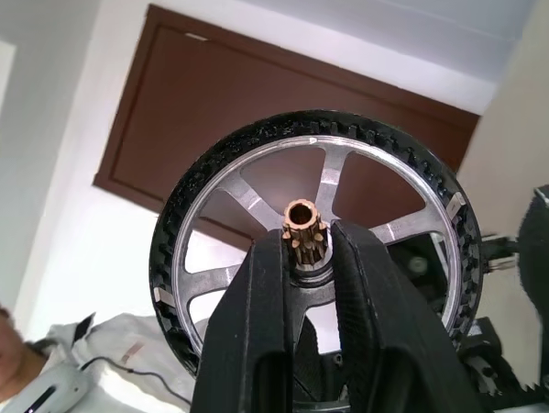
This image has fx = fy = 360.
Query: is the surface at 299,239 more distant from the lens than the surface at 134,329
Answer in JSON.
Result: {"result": false}
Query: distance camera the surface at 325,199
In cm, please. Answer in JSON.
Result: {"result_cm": 11.2}
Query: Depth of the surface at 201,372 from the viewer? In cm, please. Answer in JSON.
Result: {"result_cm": 6.0}
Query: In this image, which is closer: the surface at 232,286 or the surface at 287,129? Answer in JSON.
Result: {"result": "surface at 232,286"}
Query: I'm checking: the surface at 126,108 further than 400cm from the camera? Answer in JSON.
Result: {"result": false}
